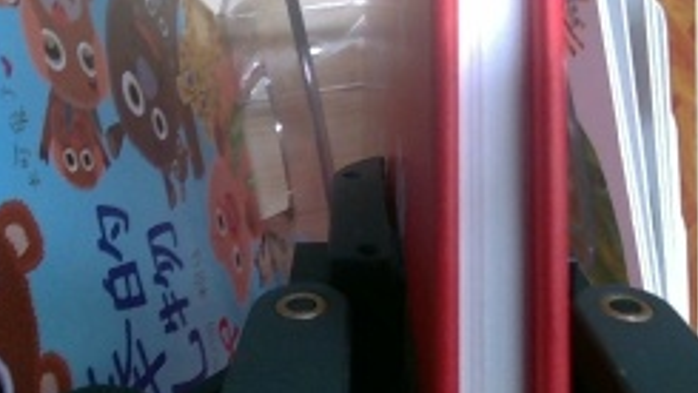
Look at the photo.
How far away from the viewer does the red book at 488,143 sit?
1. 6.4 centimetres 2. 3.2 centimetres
1.
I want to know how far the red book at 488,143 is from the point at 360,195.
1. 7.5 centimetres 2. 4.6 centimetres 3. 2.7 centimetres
2.
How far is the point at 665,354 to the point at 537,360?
1.5 centimetres
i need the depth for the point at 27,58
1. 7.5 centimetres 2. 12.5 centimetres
2.
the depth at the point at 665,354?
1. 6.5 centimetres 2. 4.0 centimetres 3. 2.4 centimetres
1.
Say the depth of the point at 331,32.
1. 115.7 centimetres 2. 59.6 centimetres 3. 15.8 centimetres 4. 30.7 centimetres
4.
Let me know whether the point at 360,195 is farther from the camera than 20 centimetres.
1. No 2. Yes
1.
